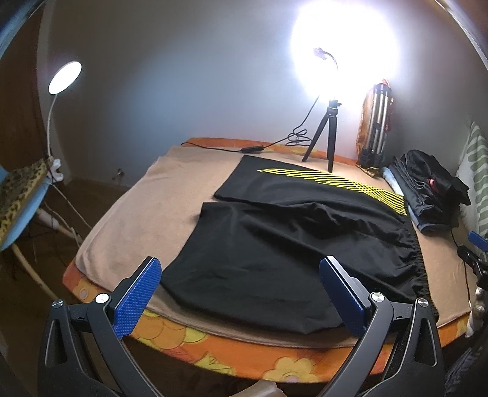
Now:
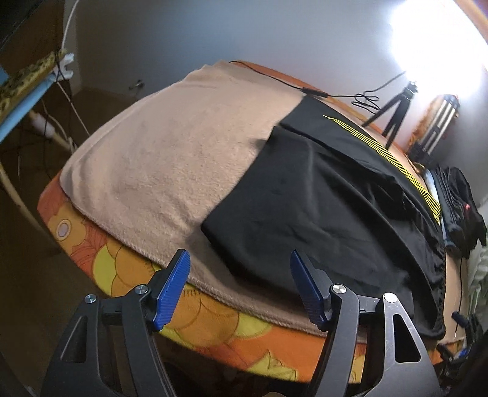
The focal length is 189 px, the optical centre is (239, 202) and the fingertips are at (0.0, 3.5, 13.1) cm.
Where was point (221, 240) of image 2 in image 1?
[170, 287]
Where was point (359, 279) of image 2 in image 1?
[279, 298]
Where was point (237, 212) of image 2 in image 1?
[178, 269]
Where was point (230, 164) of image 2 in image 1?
[176, 239]
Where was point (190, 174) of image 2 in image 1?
[152, 251]
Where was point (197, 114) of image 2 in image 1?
[155, 206]
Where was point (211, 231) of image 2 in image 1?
[164, 283]
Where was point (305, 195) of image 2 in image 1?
[227, 247]
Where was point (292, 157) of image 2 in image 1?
[218, 222]
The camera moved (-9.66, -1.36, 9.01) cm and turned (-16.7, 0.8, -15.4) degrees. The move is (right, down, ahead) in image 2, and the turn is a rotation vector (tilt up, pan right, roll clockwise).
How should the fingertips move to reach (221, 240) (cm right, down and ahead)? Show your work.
Match in image 1: (170, 287)
Lens distortion: too large to triangulate
Estimated depth ≈ 14.2 cm
Right of the camera = (x − centre x) × depth / focal length = (221 − 239) × 14.2 / 189 = -1.4 cm
Down from the camera = (y − centre y) × depth / focal length = (240 − 202) × 14.2 / 189 = 2.9 cm
From the fingertips = (right, down, depth) − fingertips = (-1.4, 2.9, 14.2) − (0.0, 3.5, 13.1) = (-1.4, -0.6, 1.1) cm
Between the fingers? maybe
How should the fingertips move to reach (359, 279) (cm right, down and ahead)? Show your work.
Match in image 1: (279, 298)
Lens distortion: too large to triangulate
Estimated depth ≈ 14.9 cm
Right of the camera ≈ 12.1 cm
Down from the camera ≈ 7.7 cm
From the fingertips = (right, down, depth) − fingertips = (12.1, 7.7, 14.9) − (0.0, 3.5, 13.1) = (12.1, 4.2, 1.8) cm
Between the fingers? no
